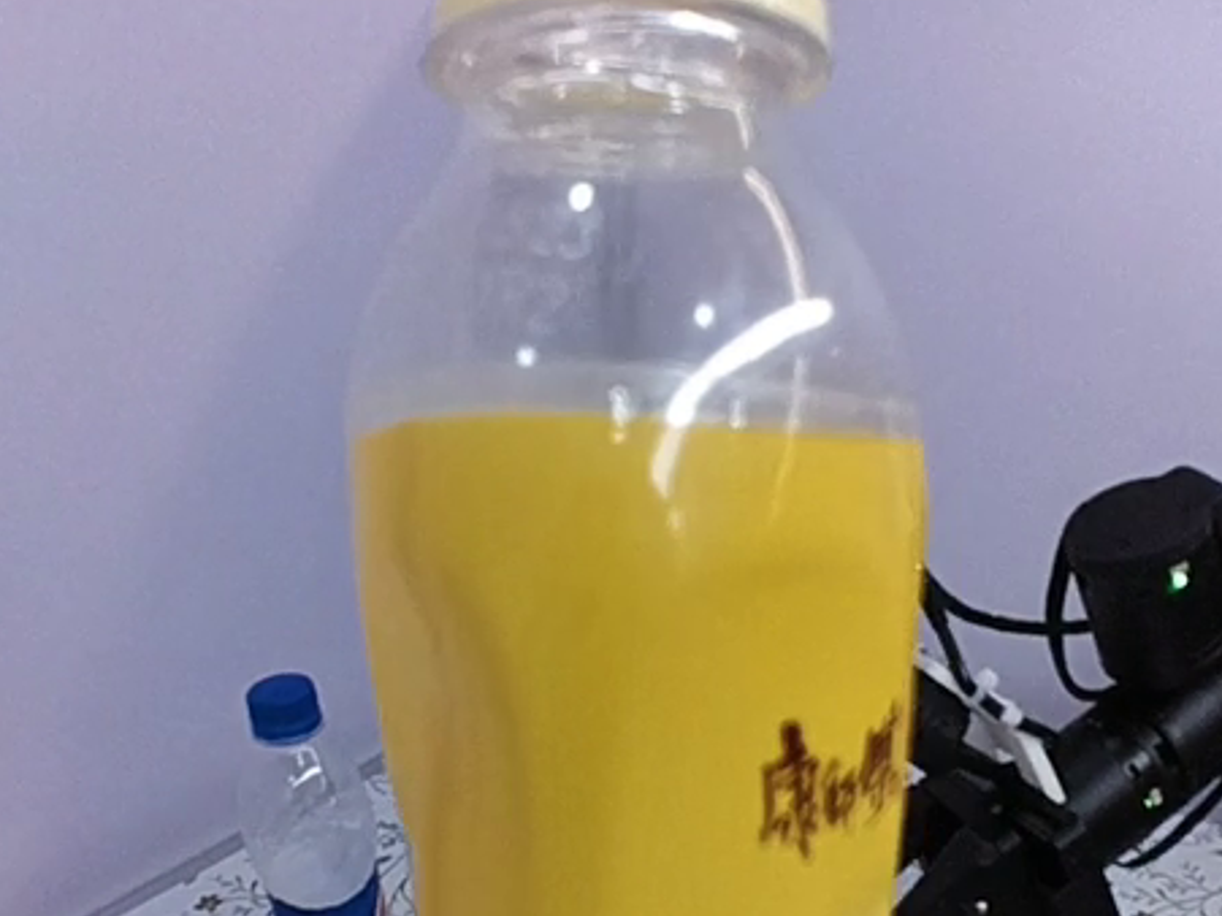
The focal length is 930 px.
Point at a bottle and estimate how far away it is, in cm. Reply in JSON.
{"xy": [638, 451], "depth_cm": 4.6}
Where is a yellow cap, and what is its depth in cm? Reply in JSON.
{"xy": [792, 4], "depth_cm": 5.8}
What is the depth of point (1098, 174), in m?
0.593
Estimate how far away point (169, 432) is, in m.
0.538
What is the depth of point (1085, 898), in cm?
28.5
